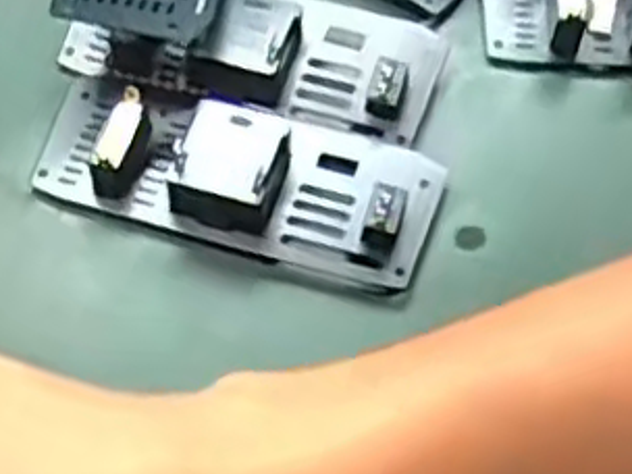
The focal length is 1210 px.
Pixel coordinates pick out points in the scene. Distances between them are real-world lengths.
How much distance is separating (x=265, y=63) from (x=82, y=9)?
68 mm

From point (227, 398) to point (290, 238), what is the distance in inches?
5.08

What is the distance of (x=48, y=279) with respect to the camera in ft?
1.367

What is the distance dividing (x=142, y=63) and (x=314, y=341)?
0.422 feet

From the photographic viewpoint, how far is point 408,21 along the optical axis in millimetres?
463

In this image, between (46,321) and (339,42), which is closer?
(46,321)

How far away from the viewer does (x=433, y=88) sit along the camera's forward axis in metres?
0.454

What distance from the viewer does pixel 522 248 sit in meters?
0.422

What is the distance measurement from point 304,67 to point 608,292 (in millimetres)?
164

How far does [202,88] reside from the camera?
0.450m

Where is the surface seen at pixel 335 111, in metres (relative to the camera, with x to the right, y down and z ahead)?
(0.007, -0.047, 0.447)

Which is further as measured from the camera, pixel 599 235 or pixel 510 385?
pixel 599 235

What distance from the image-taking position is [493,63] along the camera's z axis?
0.468 metres

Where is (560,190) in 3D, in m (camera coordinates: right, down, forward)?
(0.087, -0.017, 0.438)

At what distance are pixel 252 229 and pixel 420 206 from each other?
60 mm

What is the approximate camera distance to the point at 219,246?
0.419 metres

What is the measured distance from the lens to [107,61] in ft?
1.497

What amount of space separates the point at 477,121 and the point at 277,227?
0.290 ft

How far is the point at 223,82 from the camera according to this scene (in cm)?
44.4

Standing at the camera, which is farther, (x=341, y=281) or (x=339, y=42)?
(x=339, y=42)

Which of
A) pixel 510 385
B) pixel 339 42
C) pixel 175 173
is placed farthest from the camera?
pixel 339 42

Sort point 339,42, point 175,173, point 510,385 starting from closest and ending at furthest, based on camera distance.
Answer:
point 510,385 < point 175,173 < point 339,42

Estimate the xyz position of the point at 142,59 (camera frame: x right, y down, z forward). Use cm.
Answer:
(-6.6, -6.8, 45.4)
